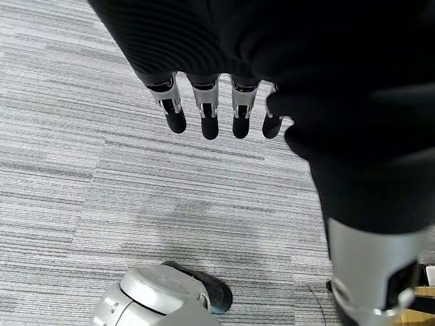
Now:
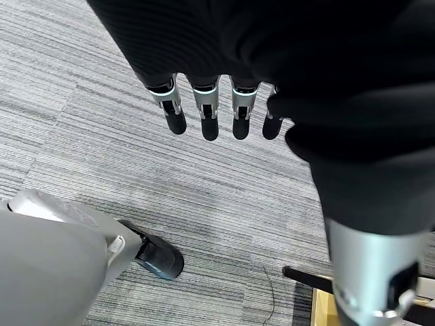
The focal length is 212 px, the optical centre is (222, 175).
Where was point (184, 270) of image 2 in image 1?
[233, 302]
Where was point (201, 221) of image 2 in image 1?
[240, 249]
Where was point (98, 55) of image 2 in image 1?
[119, 109]
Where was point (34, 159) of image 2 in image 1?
[78, 217]
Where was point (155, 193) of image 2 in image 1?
[192, 230]
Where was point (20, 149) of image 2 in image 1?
[64, 210]
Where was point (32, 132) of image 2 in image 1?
[73, 192]
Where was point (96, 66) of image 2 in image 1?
[120, 120]
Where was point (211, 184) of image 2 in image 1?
[242, 211]
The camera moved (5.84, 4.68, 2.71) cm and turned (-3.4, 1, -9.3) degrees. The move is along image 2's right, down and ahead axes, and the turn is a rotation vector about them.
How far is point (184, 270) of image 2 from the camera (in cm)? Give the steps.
Same point in image 1: (233, 302)
Lens distortion: small
Corrected for the turn = (233, 302) rotated by (3.4, -1, 9.3) degrees = (210, 285)
Disparity in x = 210 - 184 = 26 px
Pixels from centre = 210 - 222 = -12 px
Depth = (focal length · move right - pixels from centre · move ahead) / disparity = (212 · 5.84 - (-12) · 2.71) / 26 = (1238.08 - (-32.52)) / 26 = 1270.6 / 26 = 48.9 cm
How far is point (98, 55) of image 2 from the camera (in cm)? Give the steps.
Same point in image 1: (119, 109)
Lens distortion: small
Corrected for the turn = (119, 109) rotated by (3.4, -1, 9.3) degrees = (125, 78)
Disparity in x = 125 - 98 = 27 px
Pixels from centre = 125 - 222 = -97 px
Depth = (focal length · move right - pixels from centre · move ahead) / disparity = (212 · 5.84 - (-97) · 2.71) / 27 = (1238.08 - (-262.87)) / 27 = 1500.95 / 27 = 55.6 cm
